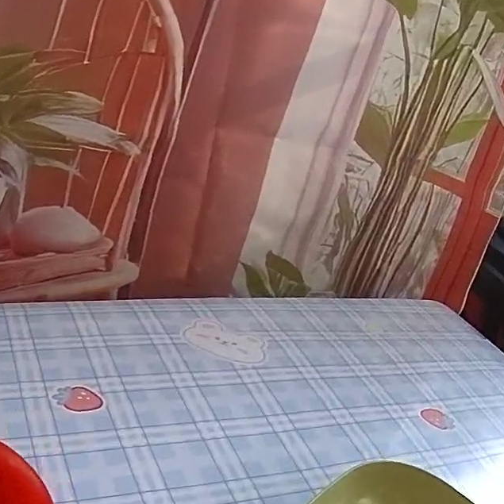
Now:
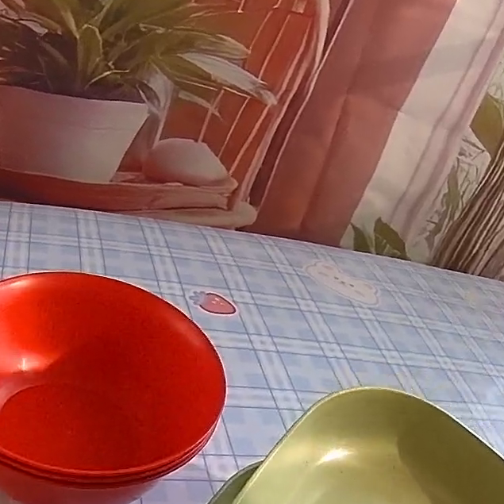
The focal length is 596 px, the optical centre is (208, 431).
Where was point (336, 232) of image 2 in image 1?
[226, 273]
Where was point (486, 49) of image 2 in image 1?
[362, 55]
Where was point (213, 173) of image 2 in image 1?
[84, 236]
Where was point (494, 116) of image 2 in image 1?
[379, 124]
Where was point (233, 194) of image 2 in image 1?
[110, 254]
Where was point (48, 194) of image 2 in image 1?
out of view
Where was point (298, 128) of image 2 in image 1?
[168, 173]
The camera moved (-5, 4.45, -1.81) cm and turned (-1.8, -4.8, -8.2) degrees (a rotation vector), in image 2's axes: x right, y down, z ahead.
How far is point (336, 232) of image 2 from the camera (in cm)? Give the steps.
Match in image 1: (226, 273)
Lens distortion: too large to triangulate
Estimated depth ≈ 66.2 cm
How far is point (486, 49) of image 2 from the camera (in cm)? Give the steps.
Match in image 1: (362, 55)
Lens distortion: too large to triangulate
Estimated depth ≈ 49.2 cm
